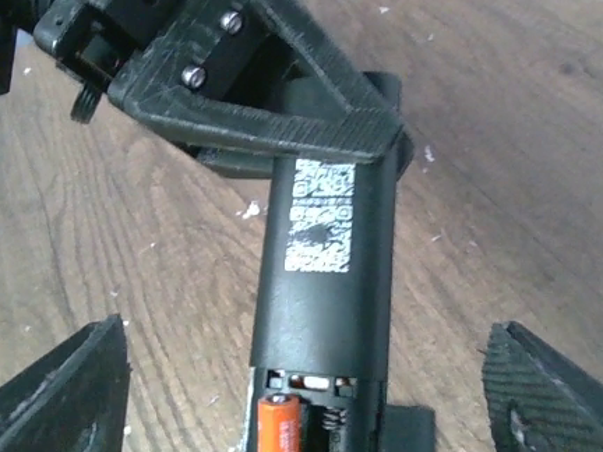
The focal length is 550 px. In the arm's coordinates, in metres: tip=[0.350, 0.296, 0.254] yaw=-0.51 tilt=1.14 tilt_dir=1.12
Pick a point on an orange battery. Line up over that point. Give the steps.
Orange battery: at (279, 409)
Spot straight below the gripper: (349, 430)
Offset right in the image ≈ -0.017 m
Offset up in the image ≈ 0.003 m
Image right, in the arm's axes = (cos(yaw), sin(yaw)) = (cos(-0.51), sin(-0.51)) = (0.873, -0.488)
Image up, in the arm's axes = (-sin(yaw), cos(yaw)) = (0.488, 0.873)
Move = offset right × image right + offset up × image up = -0.017 × (0.873, -0.488) + 0.003 × (0.488, 0.873) = (-0.013, 0.011) m
Target = tip + move = (0.350, 0.296) + (-0.013, 0.011) = (0.337, 0.307) m
Distance to move = √((-0.013)² + 0.011²) = 0.017 m
Lined up to begin with (within 0.02 m)? 0.017 < 0.02, so yes
